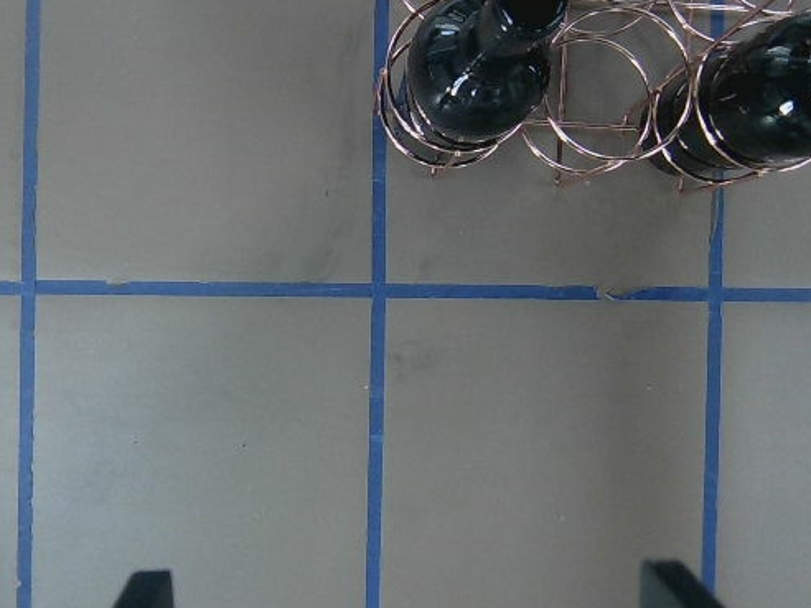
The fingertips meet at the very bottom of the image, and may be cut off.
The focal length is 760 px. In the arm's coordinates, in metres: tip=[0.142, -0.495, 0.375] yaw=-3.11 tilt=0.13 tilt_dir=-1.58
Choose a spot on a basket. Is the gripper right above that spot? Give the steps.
Basket: pixel (604, 119)
Going straight down, the gripper lands at: (362, 403)
Error right in the picture ≈ 0.172 m
Error up in the picture ≈ 0.197 m
Picture right, in the arm's axes = (cos(yaw), sin(yaw)) = (cos(-3.11), sin(-3.11)) = (-1.000, -0.032)
Picture up, in the arm's axes = (-sin(yaw), cos(yaw)) = (0.032, -1.000)
Move = error right * picture right + error up * picture up = 0.172 * (-1.000, -0.032) + 0.197 * (0.032, -1.000) = (-0.166, -0.203) m
Goal = tip + move = (0.142, -0.495) + (-0.166, -0.203) = (-0.024, -0.698) m
Distance to move = sqrt((-0.166)^2 + (-0.203)^2) = 0.262 m
Lined up (within 0.02 m)? 0.262 >= 0.02, so no
